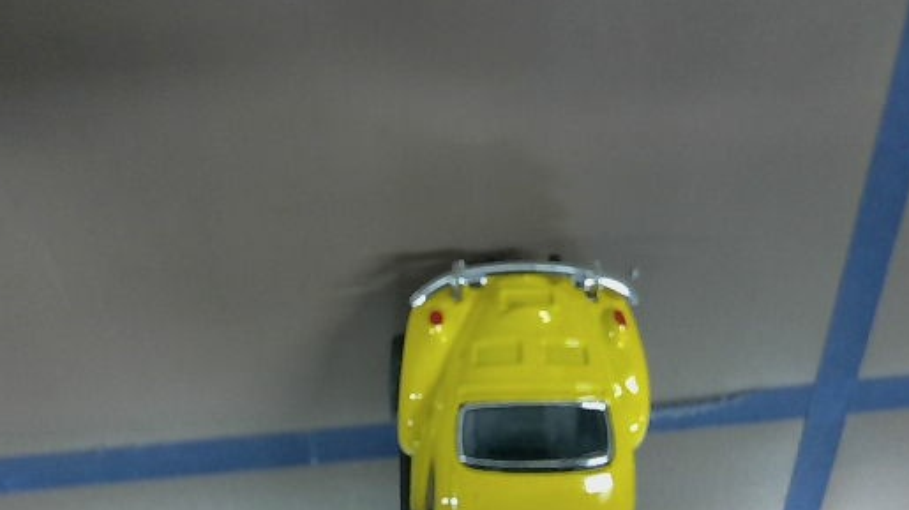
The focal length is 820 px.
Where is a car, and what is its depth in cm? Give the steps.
Position in the image: (525, 396)
Edges: (405, 479), (634, 479)
Apparent size = 634 - 405 = 229 px
Real size ~ 4.3 cm
Depth = focal length * real size / apparent size = 820 * 4.3 / 229 = 15.4 cm
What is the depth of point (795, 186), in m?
0.17
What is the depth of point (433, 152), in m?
0.16
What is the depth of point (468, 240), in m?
0.17
